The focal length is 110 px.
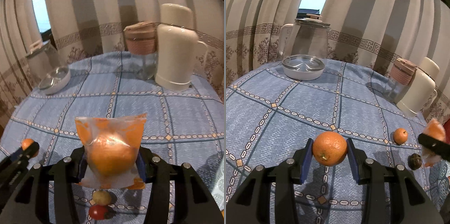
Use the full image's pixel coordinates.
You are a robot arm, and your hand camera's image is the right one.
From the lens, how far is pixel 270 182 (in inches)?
2.27

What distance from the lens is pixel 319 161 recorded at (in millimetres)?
102

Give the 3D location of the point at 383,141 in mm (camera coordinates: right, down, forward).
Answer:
(103, 64, 218)

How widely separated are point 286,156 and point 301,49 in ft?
1.017

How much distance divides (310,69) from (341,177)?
0.981ft

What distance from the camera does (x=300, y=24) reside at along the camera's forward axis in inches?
7.84

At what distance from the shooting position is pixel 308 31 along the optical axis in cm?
22.3

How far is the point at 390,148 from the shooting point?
0.208 m

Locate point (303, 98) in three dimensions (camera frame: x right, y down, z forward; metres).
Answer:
(-0.080, -0.032, 0.233)

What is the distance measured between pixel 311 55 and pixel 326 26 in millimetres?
121

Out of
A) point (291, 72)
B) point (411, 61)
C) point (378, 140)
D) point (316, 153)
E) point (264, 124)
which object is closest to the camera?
point (316, 153)

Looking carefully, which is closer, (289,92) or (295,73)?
(289,92)

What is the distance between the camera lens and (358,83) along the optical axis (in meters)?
0.401

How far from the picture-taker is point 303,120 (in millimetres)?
191

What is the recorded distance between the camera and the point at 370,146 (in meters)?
0.197

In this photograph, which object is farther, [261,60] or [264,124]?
[261,60]

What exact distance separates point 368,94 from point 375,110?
0.090m
